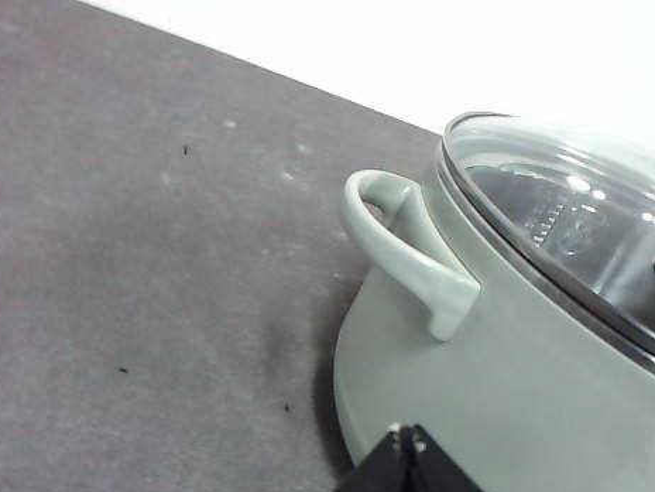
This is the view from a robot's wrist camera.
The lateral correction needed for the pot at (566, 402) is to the right.
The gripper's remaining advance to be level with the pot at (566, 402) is 51 mm.
